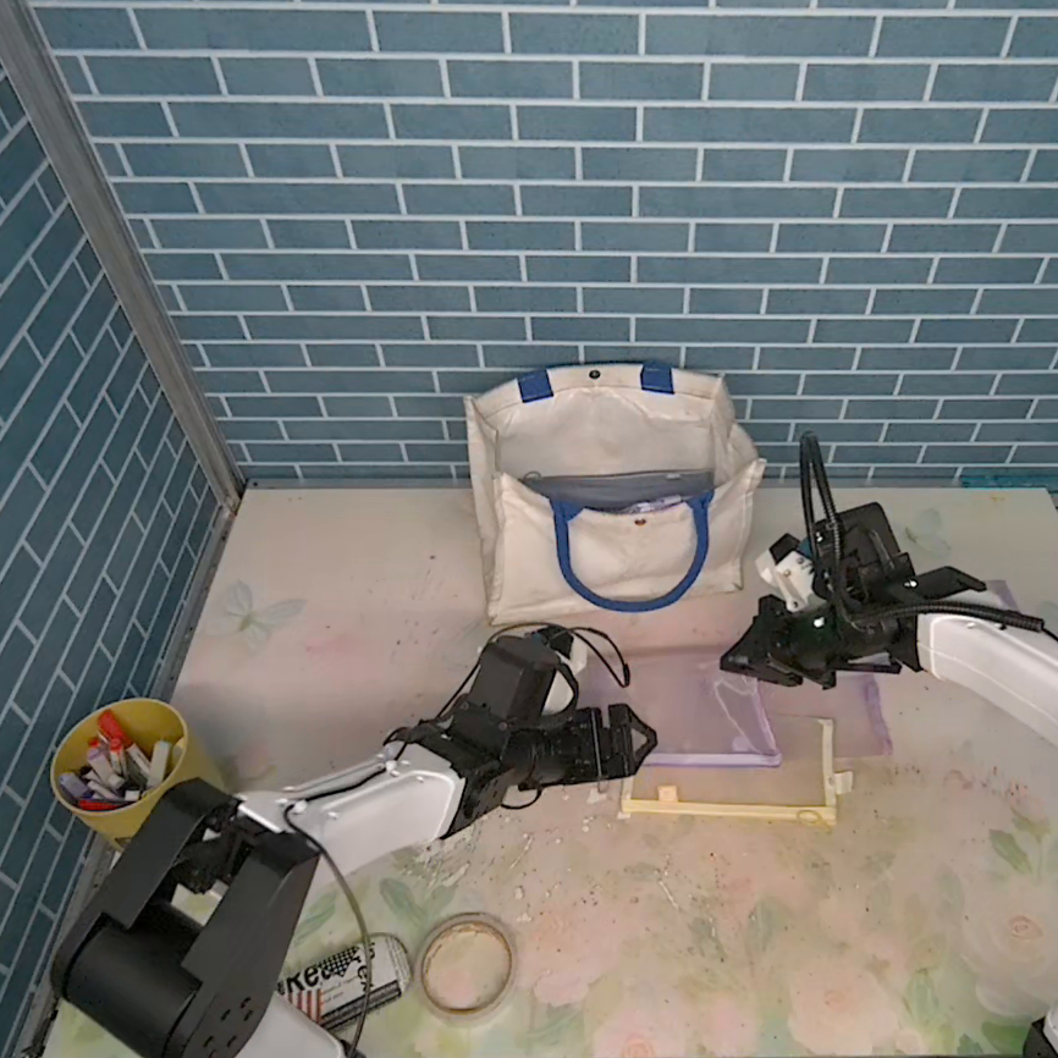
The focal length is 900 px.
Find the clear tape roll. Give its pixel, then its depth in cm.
(468, 963), 83.6 cm
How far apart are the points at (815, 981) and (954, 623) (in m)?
0.395
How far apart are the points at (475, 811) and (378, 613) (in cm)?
48.6
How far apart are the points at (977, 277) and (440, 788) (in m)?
0.821
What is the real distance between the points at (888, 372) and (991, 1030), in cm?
73.4
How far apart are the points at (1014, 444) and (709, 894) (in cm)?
75.4
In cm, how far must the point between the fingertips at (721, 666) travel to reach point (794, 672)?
10.0
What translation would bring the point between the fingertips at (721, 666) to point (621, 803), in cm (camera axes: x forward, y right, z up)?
2.5, -10.2, -14.5
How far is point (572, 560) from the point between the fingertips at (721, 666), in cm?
19.5
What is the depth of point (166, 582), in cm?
112.3
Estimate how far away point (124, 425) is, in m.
1.016
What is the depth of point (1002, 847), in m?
0.918
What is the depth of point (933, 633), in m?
0.657
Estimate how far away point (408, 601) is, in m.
1.114
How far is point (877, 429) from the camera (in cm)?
120.8
